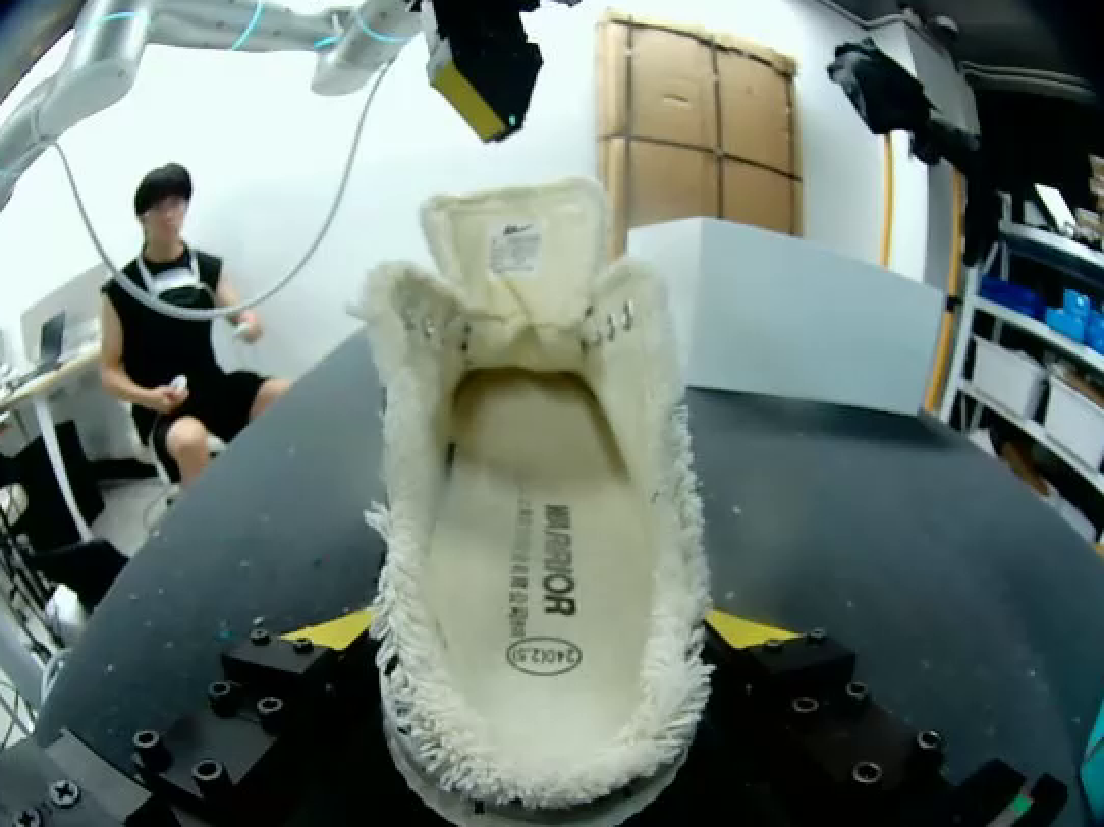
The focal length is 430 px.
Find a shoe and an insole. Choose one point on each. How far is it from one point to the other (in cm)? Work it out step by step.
Shoe: at (544, 601), depth: about 11.3 cm
Insole: at (538, 555), depth: about 12.8 cm
Gap in the image plane: about 1.0 cm
Depth gap = 12.8 - 11.3 = 1.5 cm
Distance = sqrt(gap in the image plane^2 + depth gap^2) = sqrt(1.0^2 + 1.5^2) = 1.8 cm
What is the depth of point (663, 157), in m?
1.145
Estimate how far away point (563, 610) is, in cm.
11.0
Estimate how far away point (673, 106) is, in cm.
105.6
